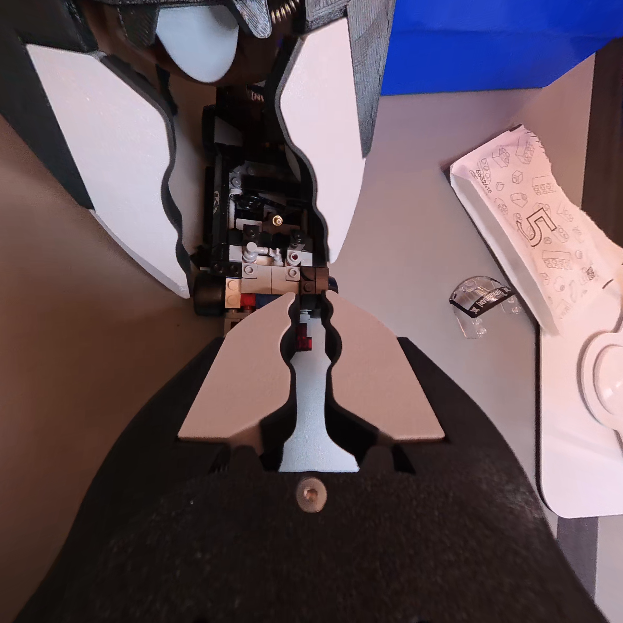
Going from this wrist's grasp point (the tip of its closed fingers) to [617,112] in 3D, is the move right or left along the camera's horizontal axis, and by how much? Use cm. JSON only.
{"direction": "right", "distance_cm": 34.0}

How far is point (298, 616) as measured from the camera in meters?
0.04

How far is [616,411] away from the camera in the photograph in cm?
22.9

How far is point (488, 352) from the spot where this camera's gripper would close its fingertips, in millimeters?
163

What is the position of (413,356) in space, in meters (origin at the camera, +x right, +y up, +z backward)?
(0.034, -0.015, -0.087)

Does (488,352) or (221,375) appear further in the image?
(488,352)

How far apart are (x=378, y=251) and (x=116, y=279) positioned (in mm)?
168

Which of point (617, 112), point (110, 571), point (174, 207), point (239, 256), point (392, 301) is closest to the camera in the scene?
point (110, 571)

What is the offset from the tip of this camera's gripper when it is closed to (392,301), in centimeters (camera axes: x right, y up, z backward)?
(6.0, -0.1, -4.8)

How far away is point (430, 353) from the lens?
0.644 feet

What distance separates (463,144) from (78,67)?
0.857ft

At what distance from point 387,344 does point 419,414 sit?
28 millimetres

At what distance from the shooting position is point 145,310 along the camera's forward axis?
14.9 cm

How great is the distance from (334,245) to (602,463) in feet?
1.01

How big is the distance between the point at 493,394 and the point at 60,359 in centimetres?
28.7

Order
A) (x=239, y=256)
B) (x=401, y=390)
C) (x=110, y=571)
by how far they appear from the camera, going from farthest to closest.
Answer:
1. (x=239, y=256)
2. (x=401, y=390)
3. (x=110, y=571)

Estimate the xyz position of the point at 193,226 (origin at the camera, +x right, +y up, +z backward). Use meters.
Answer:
(-0.072, 0.052, -0.160)

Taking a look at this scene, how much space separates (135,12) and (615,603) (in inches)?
18.16

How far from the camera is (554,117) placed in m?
0.26

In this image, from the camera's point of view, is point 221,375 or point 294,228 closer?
point 221,375

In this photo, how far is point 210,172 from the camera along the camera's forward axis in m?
0.16

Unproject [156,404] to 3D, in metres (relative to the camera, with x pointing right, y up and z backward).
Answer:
(-0.042, -0.025, -0.071)

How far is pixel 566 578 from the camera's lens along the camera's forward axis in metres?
0.04

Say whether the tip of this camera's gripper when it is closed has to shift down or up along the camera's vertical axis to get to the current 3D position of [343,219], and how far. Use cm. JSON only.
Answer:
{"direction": "up", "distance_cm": 3.4}

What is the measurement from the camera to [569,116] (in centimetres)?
26.7

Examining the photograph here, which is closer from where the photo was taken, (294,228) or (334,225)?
(334,225)

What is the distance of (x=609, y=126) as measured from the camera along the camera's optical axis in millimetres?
283
